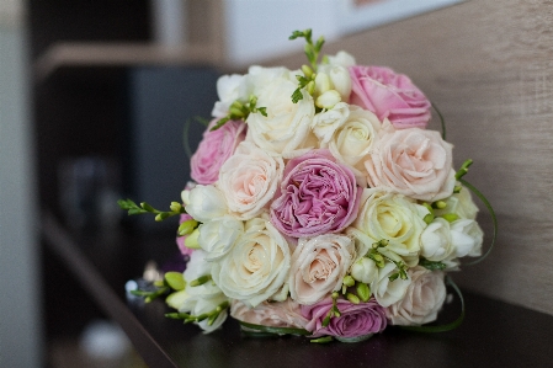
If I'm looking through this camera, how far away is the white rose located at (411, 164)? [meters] 0.732
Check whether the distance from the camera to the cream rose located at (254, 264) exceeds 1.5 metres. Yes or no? No
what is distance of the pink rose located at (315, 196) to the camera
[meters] 0.725
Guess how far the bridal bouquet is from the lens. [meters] 0.720
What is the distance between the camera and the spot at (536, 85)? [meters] 0.809
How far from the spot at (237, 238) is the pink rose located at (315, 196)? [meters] 0.067
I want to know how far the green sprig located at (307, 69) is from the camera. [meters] 0.795
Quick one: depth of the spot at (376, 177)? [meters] 0.735
